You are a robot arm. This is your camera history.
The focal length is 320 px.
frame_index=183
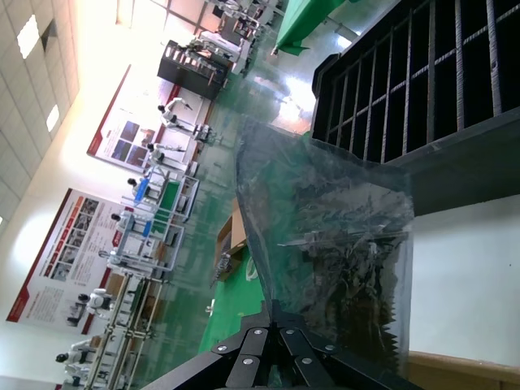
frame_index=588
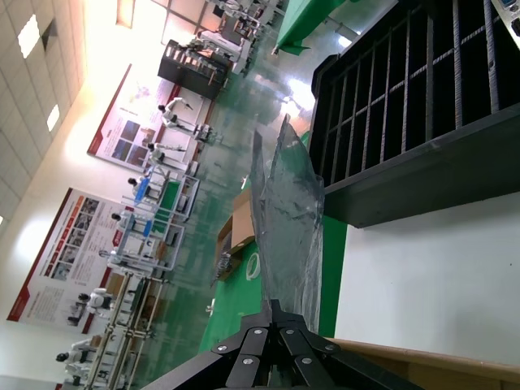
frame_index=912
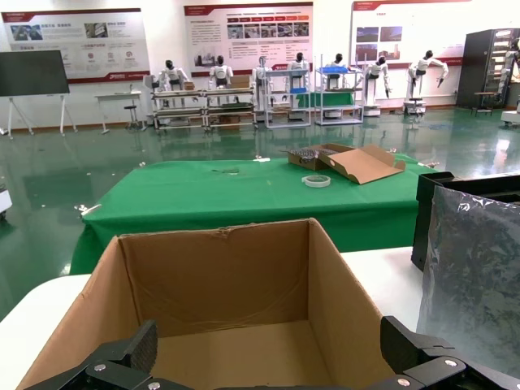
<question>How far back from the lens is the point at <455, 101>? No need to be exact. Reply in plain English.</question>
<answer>Relative to the camera, the point at <455, 101> sits at a depth of 7.5 m.</answer>
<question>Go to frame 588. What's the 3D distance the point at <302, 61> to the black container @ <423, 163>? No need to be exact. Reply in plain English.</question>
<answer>Going straight from the point at <302, 61> to the black container @ <423, 163> covers 3.6 m.</answer>
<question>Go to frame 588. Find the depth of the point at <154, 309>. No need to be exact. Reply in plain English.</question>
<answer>The point at <154, 309> has a depth from the camera of 6.2 m.</answer>
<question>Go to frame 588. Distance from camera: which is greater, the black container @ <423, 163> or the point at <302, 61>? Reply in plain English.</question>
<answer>Measured from the camera, the farther of the black container @ <423, 163> and the point at <302, 61> is the point at <302, 61>.</answer>
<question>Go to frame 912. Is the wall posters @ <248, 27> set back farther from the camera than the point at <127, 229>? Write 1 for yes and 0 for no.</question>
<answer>1</answer>
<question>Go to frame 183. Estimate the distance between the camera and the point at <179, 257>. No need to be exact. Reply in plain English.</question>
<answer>The point at <179, 257> appears at a camera distance of 6.4 m.</answer>
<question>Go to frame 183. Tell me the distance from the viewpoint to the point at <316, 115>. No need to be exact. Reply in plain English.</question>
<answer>The photo places the point at <316, 115> at a depth of 0.7 m.</answer>
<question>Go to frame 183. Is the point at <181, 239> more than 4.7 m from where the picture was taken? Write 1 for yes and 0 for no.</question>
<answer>1</answer>
